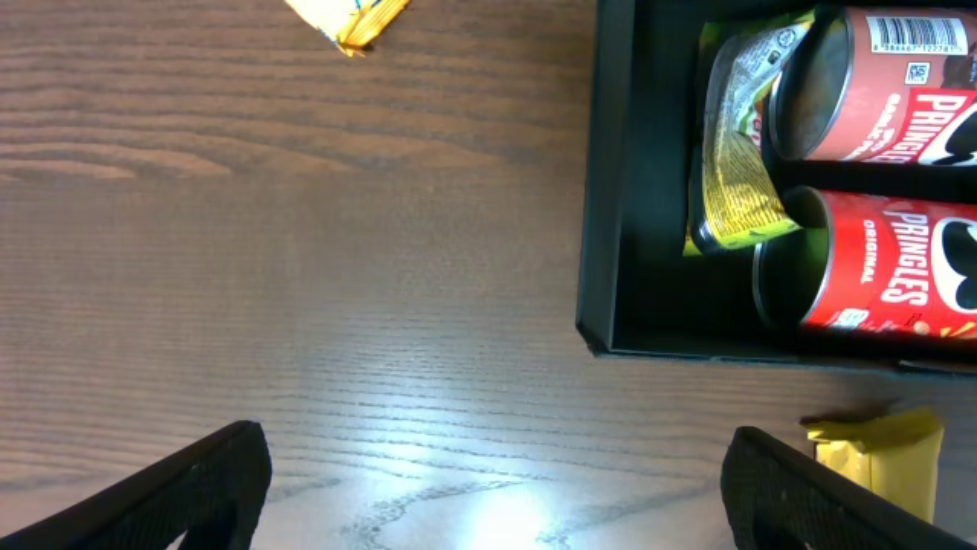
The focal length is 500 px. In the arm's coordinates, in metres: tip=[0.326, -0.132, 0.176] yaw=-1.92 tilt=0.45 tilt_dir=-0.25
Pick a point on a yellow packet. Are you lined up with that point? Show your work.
Yellow packet: pixel (880, 451)
Going straight down, the gripper lands at: (506, 332)
Error right in the image ≈ 0.188 m
Error up in the image ≈ -0.055 m
Image right, in the arm's axes = (cos(yaw), sin(yaw)) = (cos(-1.92), sin(-1.92)) = (-0.342, -0.940)
Image up, in the arm's axes = (-sin(yaw), cos(yaw)) = (0.940, -0.342)
Move = error right · image right + error up · image up = 0.188 · (-0.342, -0.940) + (-0.055) · (0.940, -0.342) = (-0.116, -0.158) m
New position = tip + move = (0.326, -0.132) + (-0.116, -0.158) = (0.210, -0.290) m
Distance to move = √((-0.116)² + (-0.158)²) = 0.196 m
Lined up (within 0.02 m)? 0.196 ≥ 0.02, so no
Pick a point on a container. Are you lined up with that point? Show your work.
Container: pixel (873, 97)
Going straight down, the gripper lands at: (506, 332)
Error right in the image ≈ 0.150 m
Error up in the image ≈ 0.107 m
Image right, in the arm's axes = (cos(yaw), sin(yaw)) = (cos(-1.92), sin(-1.92)) = (-0.342, -0.940)
Image up, in the arm's axes = (-sin(yaw), cos(yaw)) = (0.940, -0.342)
Move = error right · image right + error up · image up = 0.150 · (-0.342, -0.940) + 0.107 · (0.940, -0.342) = (0.049, -0.178) m
New position = tip + move = (0.326, -0.132) + (0.049, -0.178) = (0.375, -0.310) m
Distance to move = √(0.049² + (-0.178)²) = 0.185 m
Lined up (within 0.02 m)? 0.185 ≥ 0.02, so no
